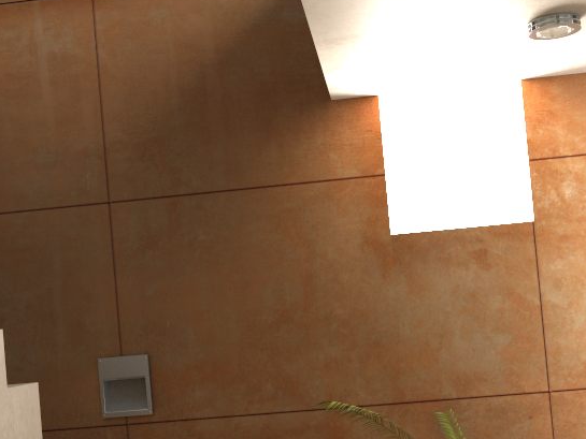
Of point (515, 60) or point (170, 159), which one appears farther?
point (170, 159)

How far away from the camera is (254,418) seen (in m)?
4.03

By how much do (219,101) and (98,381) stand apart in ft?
4.36

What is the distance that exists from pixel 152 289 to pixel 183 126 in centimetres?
72

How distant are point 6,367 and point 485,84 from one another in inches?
94.9

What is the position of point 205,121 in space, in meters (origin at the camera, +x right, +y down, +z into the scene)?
(-0.38, -0.42, 4.18)

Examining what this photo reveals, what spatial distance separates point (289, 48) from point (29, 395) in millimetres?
1914

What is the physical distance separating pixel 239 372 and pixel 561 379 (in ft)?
4.45

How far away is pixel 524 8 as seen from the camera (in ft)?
10.1

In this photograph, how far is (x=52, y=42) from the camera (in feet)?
14.1

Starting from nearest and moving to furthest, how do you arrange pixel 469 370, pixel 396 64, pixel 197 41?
pixel 396 64 → pixel 469 370 → pixel 197 41

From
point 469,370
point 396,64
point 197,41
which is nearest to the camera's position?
point 396,64

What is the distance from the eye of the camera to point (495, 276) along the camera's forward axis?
3.98 m

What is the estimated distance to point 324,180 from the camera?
4100mm

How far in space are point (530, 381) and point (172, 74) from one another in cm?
202

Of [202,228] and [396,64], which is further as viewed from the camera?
[202,228]

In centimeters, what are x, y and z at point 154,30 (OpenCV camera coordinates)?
(-60, -82, 425)

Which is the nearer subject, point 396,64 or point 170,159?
point 396,64

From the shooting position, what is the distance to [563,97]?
4.03 meters

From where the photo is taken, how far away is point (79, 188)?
4215 millimetres

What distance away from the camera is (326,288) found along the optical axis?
405 centimetres

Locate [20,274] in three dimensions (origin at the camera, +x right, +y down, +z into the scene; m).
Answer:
(-1.20, 0.24, 4.21)

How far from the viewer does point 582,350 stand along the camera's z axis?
154 inches
